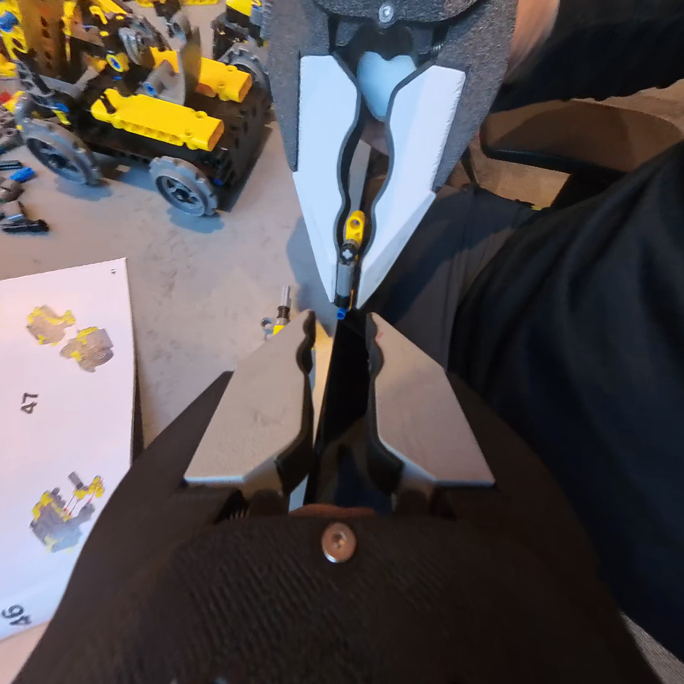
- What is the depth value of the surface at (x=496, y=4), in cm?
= 10
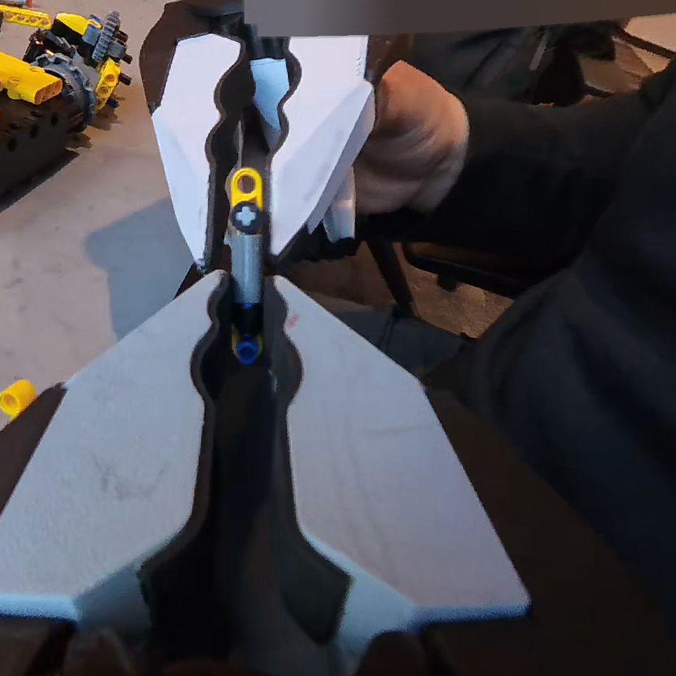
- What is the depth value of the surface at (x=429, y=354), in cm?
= 42
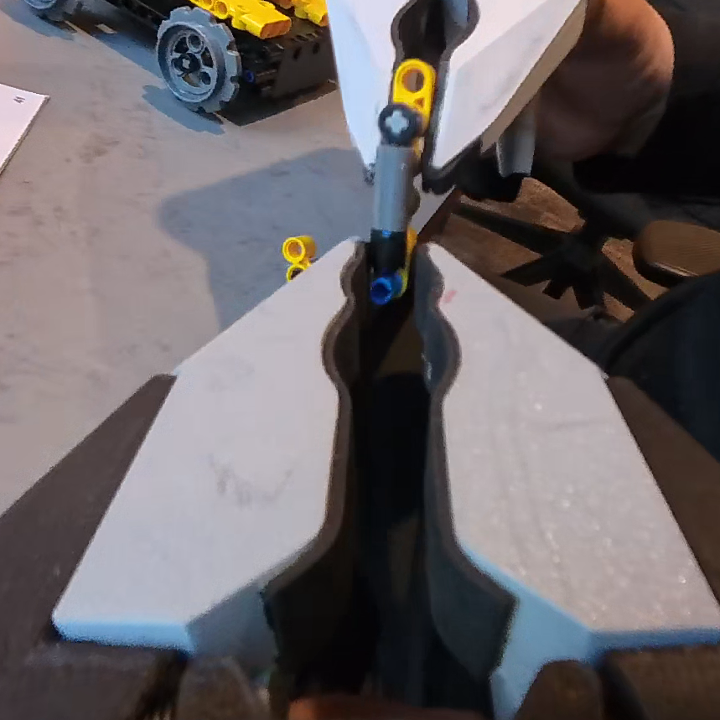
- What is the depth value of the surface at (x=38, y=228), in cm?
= 20
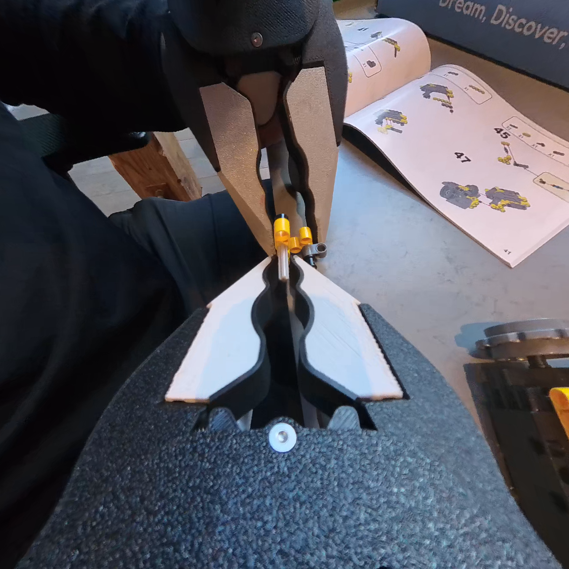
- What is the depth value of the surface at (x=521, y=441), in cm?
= 10
